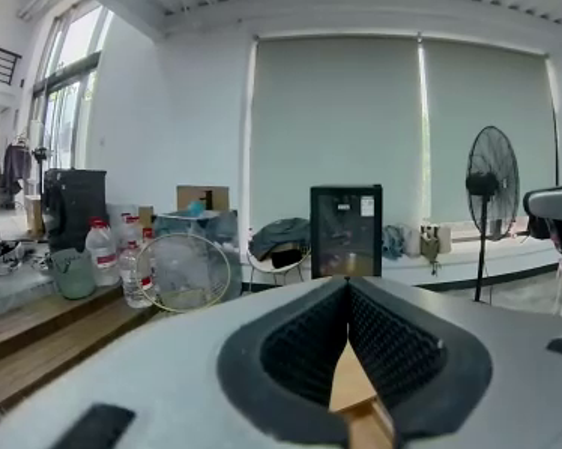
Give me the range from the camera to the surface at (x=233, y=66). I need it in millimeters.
Looks like 1924 millimeters.
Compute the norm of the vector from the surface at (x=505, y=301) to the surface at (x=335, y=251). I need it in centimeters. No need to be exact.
roughly 165 centimeters
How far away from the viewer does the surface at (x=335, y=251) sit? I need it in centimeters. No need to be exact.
I'd estimate 123 centimeters.
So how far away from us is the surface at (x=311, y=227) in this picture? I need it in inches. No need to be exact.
Maybe 49 inches.
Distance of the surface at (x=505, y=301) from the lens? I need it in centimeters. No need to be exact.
Approximately 136 centimeters.
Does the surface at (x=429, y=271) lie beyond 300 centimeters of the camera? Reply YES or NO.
NO
